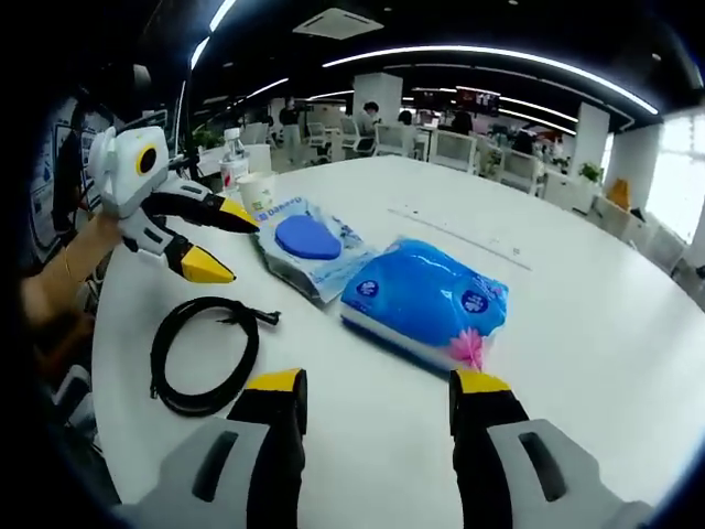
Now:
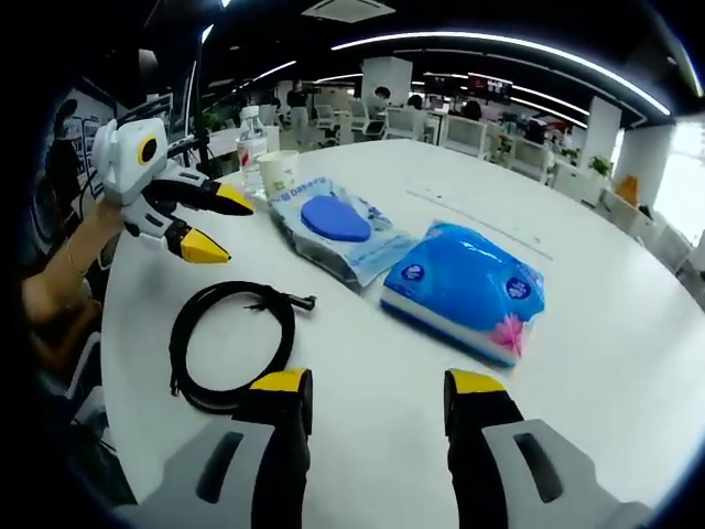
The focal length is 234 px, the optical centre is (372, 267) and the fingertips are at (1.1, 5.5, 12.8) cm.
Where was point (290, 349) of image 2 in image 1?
[253, 360]
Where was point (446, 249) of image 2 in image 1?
[400, 264]
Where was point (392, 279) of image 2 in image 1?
[349, 295]
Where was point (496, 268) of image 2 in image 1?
[449, 281]
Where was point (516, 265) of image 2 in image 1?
[472, 277]
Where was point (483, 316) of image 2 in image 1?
[438, 331]
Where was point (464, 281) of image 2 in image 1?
[418, 296]
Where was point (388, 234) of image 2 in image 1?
[357, 251]
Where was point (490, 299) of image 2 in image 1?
[445, 313]
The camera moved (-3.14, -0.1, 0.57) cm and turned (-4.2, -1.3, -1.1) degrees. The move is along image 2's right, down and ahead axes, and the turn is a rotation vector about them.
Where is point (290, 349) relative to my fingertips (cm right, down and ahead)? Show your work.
Match in image 1: (253, 360)
Lens distortion: too large to triangulate
Depth by eye ≈ 15.6 cm
Right of the camera ≈ -6.0 cm
Down from the camera ≈ 6.0 cm
From the fingertips = (right, down, depth) - fingertips = (-6.0, 6.0, 15.6) - (1.1, 5.5, 12.8) = (-7.1, 0.5, 2.8) cm
Would closing now pinch that exact spot? no
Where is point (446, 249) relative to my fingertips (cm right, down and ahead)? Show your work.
Match in image 1: (400, 264)
Lens distortion: too large to triangulate
Depth by eye ≈ 17.5 cm
Right of the camera ≈ 5.8 cm
Down from the camera ≈ -1.4 cm
From the fingertips = (right, down, depth) - fingertips = (5.8, -1.4, 17.5) - (1.1, 5.5, 12.8) = (4.7, -6.9, 4.7) cm
Would closing now pinch that exact spot? no
